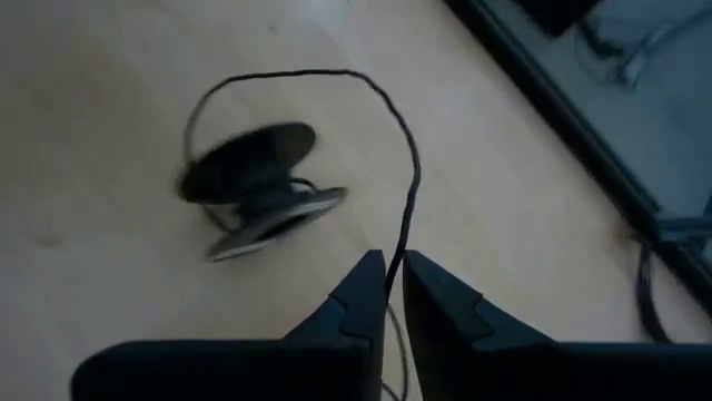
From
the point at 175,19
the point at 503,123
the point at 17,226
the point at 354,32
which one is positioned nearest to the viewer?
the point at 17,226

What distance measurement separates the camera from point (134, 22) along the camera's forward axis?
209 millimetres

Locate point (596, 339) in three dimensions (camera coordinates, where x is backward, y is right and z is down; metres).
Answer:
(-0.254, 0.170, 0.097)

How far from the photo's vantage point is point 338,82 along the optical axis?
0.813 ft

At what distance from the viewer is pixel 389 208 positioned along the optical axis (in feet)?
0.748

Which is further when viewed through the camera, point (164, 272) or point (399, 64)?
point (399, 64)

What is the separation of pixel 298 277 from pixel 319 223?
3.3 centimetres

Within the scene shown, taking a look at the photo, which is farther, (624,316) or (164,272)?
(624,316)

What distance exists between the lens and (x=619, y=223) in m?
0.305

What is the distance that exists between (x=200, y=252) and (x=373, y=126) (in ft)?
0.442

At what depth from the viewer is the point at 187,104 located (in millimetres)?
203

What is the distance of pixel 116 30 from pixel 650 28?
2742 millimetres

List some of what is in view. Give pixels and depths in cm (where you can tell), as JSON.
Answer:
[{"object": "small round black puck", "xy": [256, 191], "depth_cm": 15.5}, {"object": "cord", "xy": [397, 251]}]

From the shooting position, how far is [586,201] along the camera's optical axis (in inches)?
11.85

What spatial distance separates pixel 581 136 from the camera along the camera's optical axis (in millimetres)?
305

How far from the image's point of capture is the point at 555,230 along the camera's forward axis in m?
0.276

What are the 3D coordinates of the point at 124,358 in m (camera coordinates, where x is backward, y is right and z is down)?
(-0.034, -0.023, 0.015)

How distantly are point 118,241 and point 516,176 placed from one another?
264 millimetres
